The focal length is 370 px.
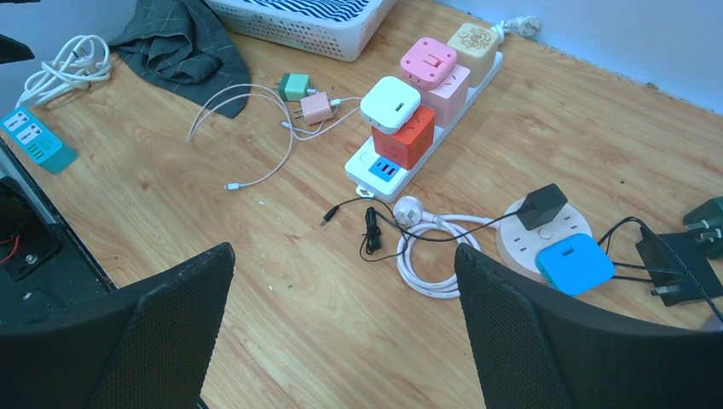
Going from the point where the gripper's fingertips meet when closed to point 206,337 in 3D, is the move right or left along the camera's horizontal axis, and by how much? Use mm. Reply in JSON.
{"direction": "left", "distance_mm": 45}

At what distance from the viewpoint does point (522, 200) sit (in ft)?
1.454

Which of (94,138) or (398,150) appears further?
(94,138)

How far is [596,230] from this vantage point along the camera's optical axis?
1.460 feet

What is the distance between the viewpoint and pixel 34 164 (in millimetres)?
613

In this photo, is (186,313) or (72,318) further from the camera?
(186,313)

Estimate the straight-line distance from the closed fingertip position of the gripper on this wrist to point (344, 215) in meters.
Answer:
0.348

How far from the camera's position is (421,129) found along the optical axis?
0.438 metres

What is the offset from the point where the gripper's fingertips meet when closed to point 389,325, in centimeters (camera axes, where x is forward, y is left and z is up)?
(27.4, -4.2, -12.2)

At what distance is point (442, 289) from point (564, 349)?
0.369 meters

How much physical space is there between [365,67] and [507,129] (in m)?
0.257

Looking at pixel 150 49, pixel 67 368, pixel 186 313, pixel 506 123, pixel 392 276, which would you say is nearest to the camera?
pixel 67 368

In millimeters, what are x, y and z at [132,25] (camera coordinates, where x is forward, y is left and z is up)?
(729, 453, 356)

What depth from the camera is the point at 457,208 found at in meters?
0.481

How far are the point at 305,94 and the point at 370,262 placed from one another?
299 mm

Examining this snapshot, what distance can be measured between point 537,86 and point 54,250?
75.2 centimetres

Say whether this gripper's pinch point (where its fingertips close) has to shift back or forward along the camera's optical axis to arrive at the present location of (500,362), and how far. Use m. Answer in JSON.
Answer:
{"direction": "back", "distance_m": 0.048}

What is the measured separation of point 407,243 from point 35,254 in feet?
1.717

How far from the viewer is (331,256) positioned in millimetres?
471

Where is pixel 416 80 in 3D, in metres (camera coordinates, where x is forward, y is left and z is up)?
(0.461, -0.073, 0.153)

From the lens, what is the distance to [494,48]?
50.5cm

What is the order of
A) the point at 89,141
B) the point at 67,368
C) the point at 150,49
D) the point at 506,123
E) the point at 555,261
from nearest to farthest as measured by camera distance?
the point at 67,368, the point at 555,261, the point at 506,123, the point at 89,141, the point at 150,49

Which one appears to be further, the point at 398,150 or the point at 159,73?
the point at 159,73

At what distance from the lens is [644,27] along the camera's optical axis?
19.82 inches

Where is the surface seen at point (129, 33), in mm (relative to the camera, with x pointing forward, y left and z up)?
(703, 443, 327)

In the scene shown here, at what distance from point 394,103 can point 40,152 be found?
1.868 feet

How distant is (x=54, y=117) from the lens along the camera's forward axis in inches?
26.10
